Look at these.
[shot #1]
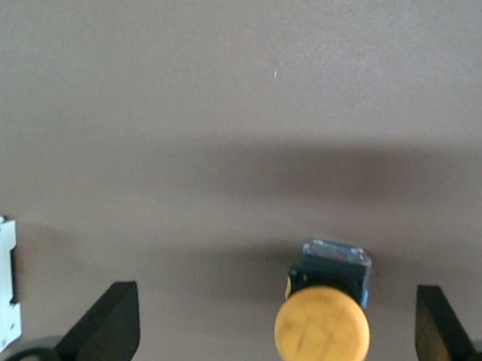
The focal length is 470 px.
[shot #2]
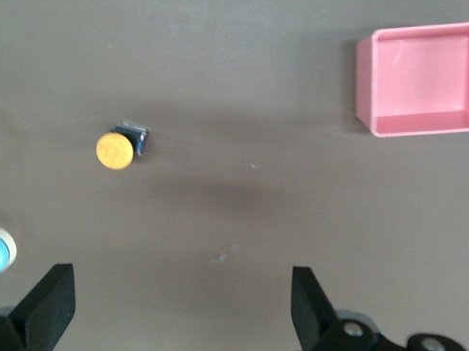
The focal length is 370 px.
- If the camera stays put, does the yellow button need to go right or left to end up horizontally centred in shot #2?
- right
